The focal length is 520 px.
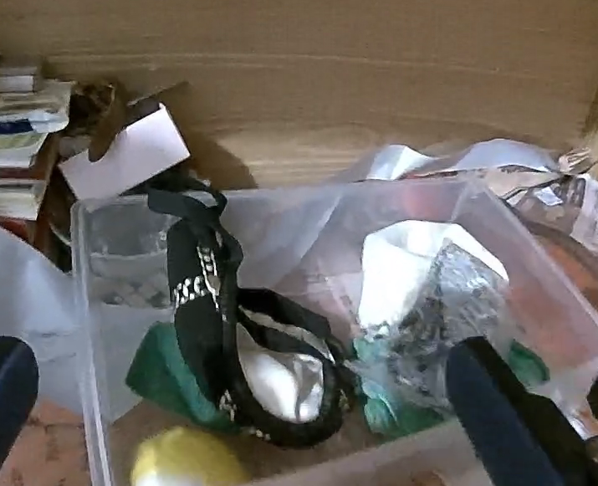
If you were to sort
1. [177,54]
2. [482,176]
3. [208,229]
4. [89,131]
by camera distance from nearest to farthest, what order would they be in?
1. [208,229]
2. [89,131]
3. [177,54]
4. [482,176]

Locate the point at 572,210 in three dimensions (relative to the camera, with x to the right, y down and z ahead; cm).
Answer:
(29.1, -2.9, 49.0)

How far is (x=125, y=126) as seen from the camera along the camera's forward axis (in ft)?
0.892

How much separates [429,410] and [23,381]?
19.3cm

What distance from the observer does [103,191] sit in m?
0.281

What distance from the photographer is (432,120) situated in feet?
1.401

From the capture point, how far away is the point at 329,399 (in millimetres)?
220

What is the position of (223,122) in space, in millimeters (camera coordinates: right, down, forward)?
(-55, -88, 367)

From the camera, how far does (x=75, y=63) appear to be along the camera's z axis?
300mm

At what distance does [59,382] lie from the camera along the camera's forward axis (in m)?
0.234

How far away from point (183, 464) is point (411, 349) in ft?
0.380

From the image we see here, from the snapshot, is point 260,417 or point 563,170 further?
point 563,170

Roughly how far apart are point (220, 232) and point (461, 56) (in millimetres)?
277

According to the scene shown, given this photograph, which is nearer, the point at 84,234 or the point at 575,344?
the point at 84,234

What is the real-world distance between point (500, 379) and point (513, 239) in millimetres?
225

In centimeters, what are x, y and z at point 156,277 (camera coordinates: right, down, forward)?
(-8.4, 2.1, 29.9)

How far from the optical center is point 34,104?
0.761 ft

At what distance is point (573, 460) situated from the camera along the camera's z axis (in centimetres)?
7.2

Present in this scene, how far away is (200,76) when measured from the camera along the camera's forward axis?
1.107 ft

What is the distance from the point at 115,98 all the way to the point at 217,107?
10.0cm

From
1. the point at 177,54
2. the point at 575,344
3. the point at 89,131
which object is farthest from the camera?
the point at 177,54

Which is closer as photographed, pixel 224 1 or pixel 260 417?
pixel 260 417

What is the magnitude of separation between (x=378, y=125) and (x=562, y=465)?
14.43 inches
